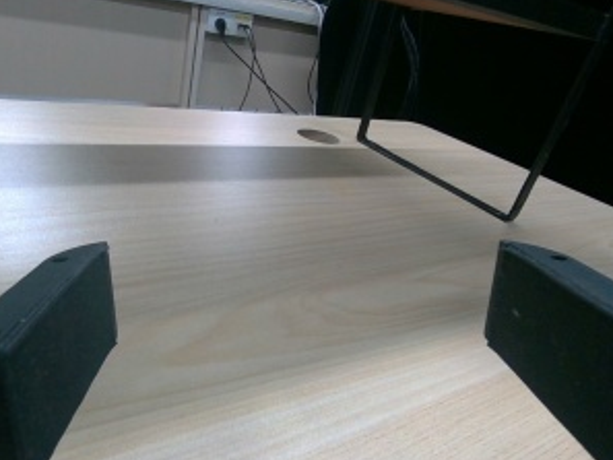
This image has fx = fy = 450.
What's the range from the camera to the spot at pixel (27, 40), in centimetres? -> The spot at pixel (27, 40) sits about 121.2 centimetres away.
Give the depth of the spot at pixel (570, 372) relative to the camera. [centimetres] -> Roughly 8.3 centimetres.
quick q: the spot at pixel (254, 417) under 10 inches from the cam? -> Yes
